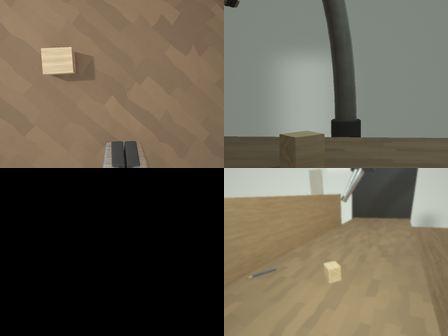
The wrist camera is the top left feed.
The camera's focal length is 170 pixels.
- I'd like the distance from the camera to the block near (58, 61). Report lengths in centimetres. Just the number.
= 30.4
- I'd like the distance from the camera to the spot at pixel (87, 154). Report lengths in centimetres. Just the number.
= 36.7
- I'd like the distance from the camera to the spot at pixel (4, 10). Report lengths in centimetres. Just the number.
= 34.0
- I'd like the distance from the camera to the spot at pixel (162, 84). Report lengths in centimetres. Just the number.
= 38.2
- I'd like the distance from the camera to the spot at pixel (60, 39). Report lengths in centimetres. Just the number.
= 35.4
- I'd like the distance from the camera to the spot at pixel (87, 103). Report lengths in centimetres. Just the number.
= 36.4
